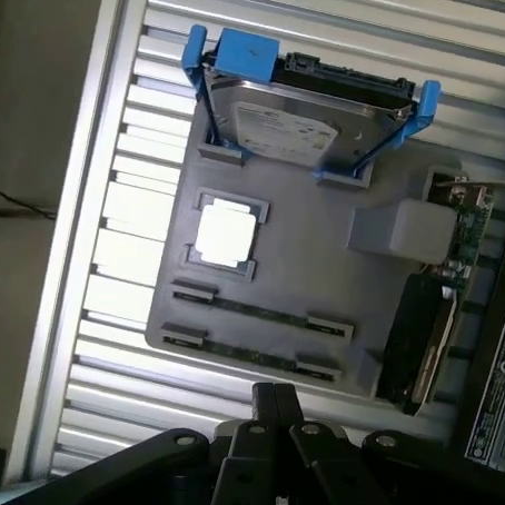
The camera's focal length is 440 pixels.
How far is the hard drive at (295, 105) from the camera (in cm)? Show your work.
Real size ≈ 11.2 cm
Edge pixels: (190, 78), (408, 135)
Apparent size = √((408 - 190)² + (135 - 78)²) = 225 px
Distance = focal length × real size / apparent size = 440 × 11.2 / 225 = 21.9 cm
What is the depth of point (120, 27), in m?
0.362
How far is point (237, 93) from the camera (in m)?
0.217
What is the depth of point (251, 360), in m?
0.352
